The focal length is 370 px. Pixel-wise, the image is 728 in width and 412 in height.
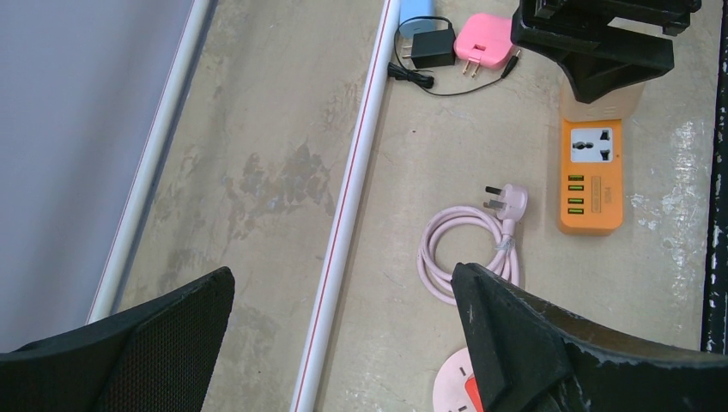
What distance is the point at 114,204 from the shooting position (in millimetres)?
583

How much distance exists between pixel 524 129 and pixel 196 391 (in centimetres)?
38.5

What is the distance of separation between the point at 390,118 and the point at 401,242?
0.16m

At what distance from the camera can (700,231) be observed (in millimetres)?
316

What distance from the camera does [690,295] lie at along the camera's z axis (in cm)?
30.8

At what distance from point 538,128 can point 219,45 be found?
0.54m

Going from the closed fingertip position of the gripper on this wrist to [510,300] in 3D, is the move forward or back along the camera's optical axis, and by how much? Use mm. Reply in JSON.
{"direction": "back", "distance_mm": 41}

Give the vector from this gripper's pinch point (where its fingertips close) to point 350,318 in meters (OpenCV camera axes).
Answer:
(-0.014, 0.099, 0.269)

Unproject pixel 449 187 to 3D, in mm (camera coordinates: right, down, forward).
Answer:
(89, -24, 410)

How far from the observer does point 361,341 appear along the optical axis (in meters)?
0.41

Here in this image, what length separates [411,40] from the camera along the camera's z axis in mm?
474

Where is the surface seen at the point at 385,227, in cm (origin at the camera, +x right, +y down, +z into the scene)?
(1.8, 2.1, 42.8)

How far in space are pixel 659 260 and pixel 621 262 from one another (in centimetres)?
2.9

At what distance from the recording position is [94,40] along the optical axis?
533 millimetres

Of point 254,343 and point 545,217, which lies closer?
point 545,217

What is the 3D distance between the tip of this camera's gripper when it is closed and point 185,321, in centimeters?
6.3

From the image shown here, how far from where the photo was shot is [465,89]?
0.43m

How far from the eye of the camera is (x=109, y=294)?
1.835 ft

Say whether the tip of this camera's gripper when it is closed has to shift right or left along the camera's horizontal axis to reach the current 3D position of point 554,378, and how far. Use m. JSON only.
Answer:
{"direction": "right", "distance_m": 0.049}

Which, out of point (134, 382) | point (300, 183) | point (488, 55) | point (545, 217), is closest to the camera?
point (134, 382)

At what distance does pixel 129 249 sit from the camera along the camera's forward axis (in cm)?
57.6

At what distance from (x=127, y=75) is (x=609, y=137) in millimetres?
668

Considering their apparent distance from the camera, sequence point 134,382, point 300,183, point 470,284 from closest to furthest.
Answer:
point 134,382 → point 470,284 → point 300,183

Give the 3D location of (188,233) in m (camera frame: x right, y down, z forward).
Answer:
(-0.270, 0.035, 0.547)

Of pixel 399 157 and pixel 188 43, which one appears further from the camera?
pixel 188 43

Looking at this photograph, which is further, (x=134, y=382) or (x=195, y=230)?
(x=195, y=230)

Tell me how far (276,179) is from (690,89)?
1.534ft
